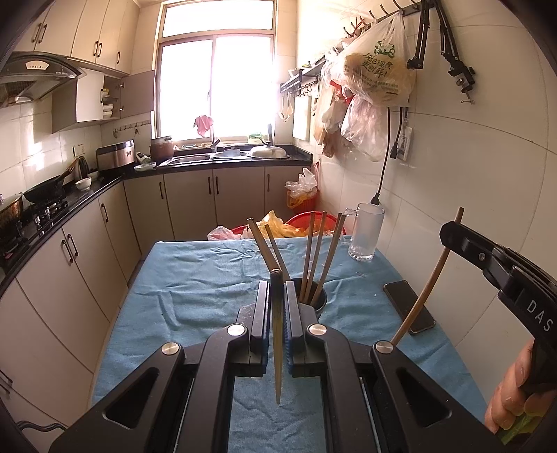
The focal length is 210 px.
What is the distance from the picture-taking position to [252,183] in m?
1.51

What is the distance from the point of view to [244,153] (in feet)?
5.33

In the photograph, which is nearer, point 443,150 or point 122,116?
point 443,150

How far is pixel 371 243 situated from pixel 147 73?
2265 millimetres

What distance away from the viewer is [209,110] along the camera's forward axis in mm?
1743

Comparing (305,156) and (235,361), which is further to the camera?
(305,156)

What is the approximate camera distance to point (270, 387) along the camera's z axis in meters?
0.28

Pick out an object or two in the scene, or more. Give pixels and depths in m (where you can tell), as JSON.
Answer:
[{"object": "dark cup", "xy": [315, 298], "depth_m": 0.342}, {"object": "slanted chopstick", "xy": [430, 283], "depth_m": 0.136}, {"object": "blue cloth", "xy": [195, 289], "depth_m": 0.462}, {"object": "wooden chopstick", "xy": [277, 348]}, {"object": "glass mug", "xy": [365, 231]}, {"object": "phone", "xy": [408, 306]}]

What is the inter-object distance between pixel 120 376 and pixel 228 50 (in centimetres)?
236.1

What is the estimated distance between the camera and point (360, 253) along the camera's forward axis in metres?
0.59

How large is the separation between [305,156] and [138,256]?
1622mm

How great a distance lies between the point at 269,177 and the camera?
59.64 inches

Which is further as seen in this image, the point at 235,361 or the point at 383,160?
the point at 383,160

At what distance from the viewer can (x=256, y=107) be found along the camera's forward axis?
1.82 m

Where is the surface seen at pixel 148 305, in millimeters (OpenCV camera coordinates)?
(-286, 163, 394)

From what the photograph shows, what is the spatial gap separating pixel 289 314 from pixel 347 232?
1.02 m

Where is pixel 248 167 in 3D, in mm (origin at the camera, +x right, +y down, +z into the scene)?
(-203, -456, 1457)

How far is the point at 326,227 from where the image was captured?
1.05 m
